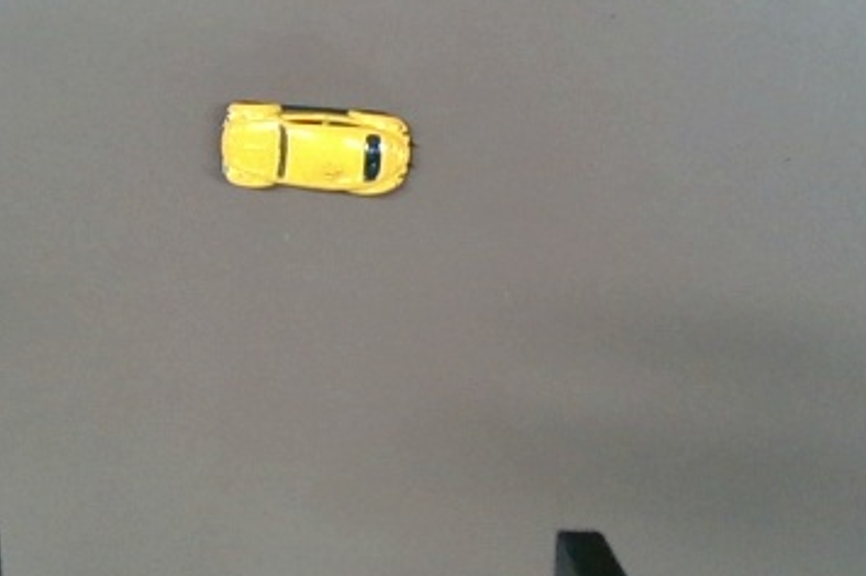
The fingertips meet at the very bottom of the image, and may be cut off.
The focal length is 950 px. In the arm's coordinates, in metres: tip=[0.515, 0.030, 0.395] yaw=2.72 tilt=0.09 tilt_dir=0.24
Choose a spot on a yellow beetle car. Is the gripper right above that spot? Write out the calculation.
Yellow beetle car: pixel (354, 152)
Spot straight below the gripper: (368, 194)
Error right in the image: about -0.006 m
Error up in the image: about 0.028 m
Image right, in the arm's axes = (cos(yaw), sin(yaw)) = (cos(2.72), sin(2.72)) = (-0.912, 0.409)
Image up, in the arm's axes = (-sin(yaw), cos(yaw)) = (-0.409, -0.912)
Move = error right * image right + error up * image up = -0.006 * (-0.912, 0.409) + 0.028 * (-0.409, -0.912) = (-0.006, -0.028) m
Goal = tip + move = (0.515, 0.030) + (-0.006, -0.028) = (0.509, 0.002) m
Length of the move = sqrt((-0.006)^2 + (-0.028)^2) = 0.029 m
Lined up (within 0.02 m)? 0.029 >= 0.02, so no
